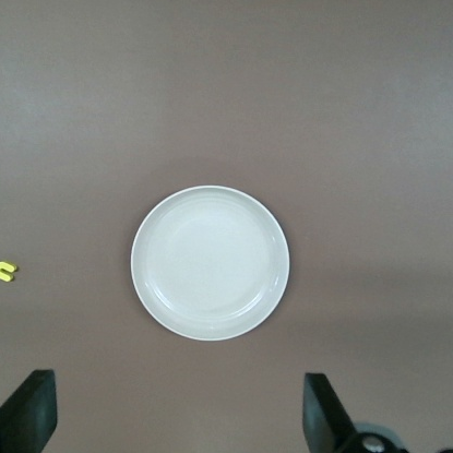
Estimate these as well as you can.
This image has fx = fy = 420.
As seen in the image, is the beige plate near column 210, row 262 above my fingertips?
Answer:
yes
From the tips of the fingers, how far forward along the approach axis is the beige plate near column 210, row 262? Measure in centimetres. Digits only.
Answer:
38.2
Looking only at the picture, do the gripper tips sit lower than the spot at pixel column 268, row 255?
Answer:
yes
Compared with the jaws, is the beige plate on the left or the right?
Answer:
right
